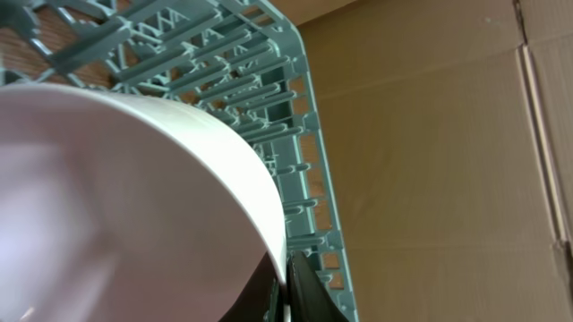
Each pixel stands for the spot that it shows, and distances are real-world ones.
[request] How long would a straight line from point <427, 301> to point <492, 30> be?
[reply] 21.9 inches.
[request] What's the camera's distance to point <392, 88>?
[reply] 25.1 inches.
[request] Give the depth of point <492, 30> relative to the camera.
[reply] 22.0 inches.
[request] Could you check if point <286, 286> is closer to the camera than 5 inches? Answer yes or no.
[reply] Yes.
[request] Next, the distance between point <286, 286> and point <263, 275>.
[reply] 0.3 inches.
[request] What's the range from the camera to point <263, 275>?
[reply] 2.9 inches.
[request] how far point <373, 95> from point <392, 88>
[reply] 1.6 inches.
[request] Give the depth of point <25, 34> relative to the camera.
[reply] 8.2 inches.
